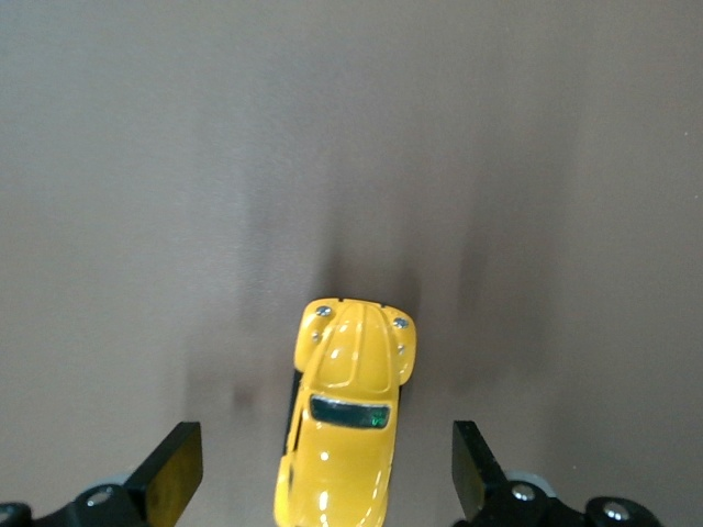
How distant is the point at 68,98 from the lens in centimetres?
17.1

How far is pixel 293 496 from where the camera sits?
15.1cm

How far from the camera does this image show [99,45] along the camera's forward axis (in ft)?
0.559

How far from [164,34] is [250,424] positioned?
16.6 cm

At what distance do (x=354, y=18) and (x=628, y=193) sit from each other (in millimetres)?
140

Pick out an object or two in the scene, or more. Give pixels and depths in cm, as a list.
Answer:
- car (343, 416): 15.1 cm

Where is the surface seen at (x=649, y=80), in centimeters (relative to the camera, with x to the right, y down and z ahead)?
(12.7, -8.1, 18.2)

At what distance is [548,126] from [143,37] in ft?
0.565

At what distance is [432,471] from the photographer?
0.189 meters

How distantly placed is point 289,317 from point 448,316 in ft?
0.226

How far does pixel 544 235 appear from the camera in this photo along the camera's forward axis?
0.184 meters

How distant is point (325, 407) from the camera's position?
0.151 metres

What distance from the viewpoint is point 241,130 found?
0.575 feet

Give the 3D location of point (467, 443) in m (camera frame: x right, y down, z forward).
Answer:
(0.035, 0.054, 0.132)

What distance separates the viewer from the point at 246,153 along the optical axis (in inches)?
6.93
